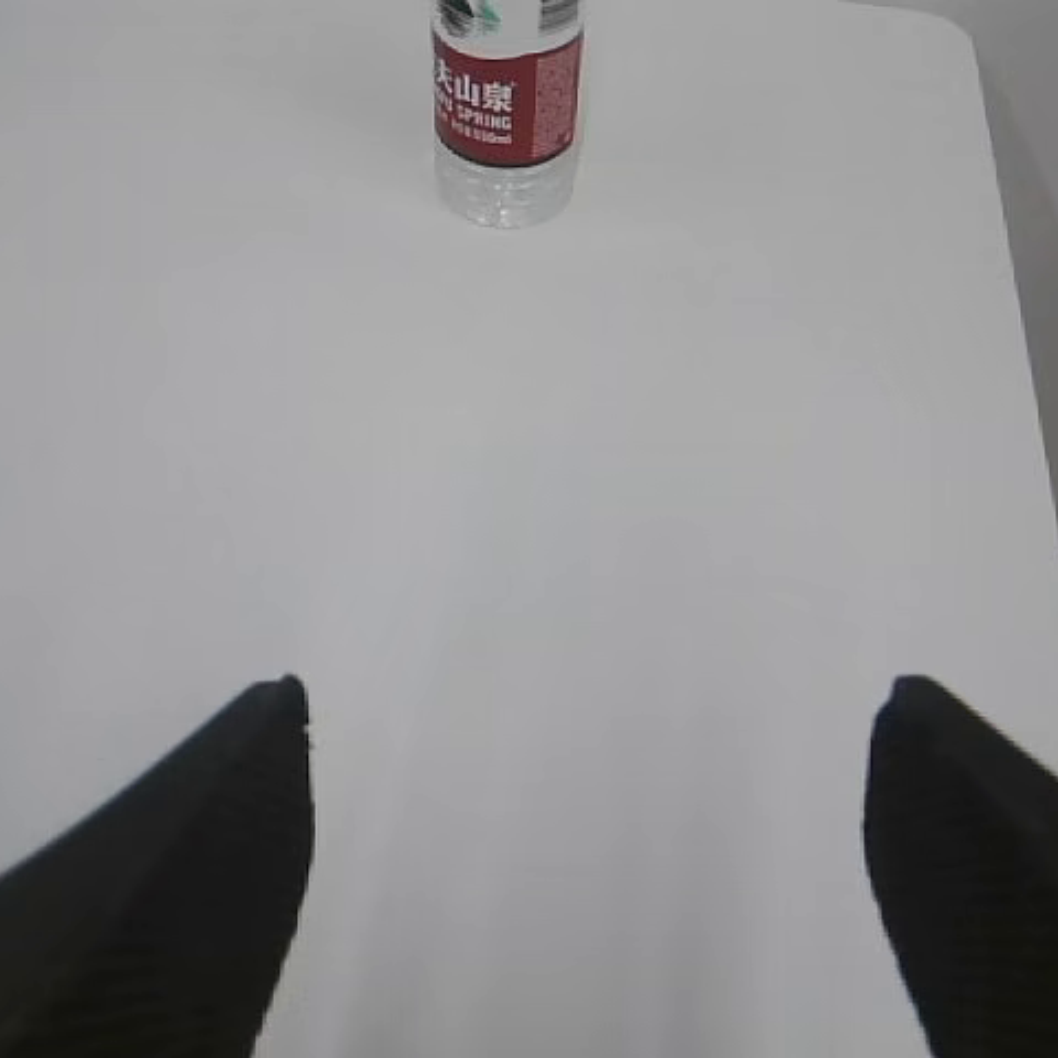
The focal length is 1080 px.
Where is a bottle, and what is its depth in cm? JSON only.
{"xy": [508, 113], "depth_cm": 44.3}
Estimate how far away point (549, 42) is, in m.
0.422
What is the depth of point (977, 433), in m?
0.439
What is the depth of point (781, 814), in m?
0.331
